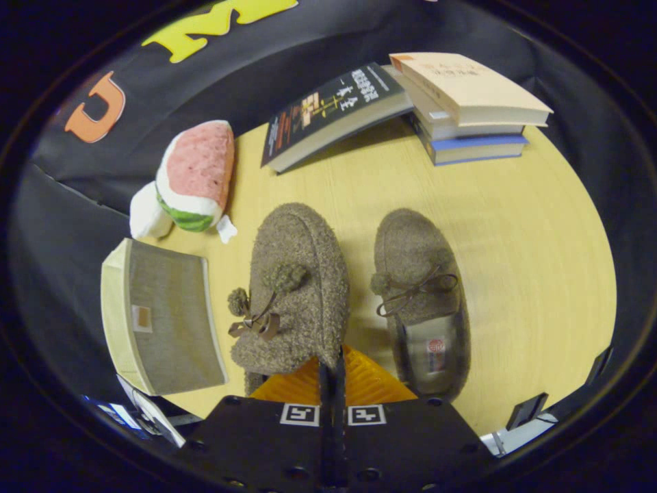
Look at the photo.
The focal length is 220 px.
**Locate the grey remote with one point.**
The camera can't see the grey remote from here.

**Under 10 centimetres from the camera, the dark book?**
Nope.

**Is the camera more than 12 centimetres away from the wooden table located at (514,225)?**
Yep.

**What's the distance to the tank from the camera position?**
I'd need a view that shows the tank, and this one doesn't.

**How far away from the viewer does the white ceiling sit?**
I can't find the white ceiling in this picture.

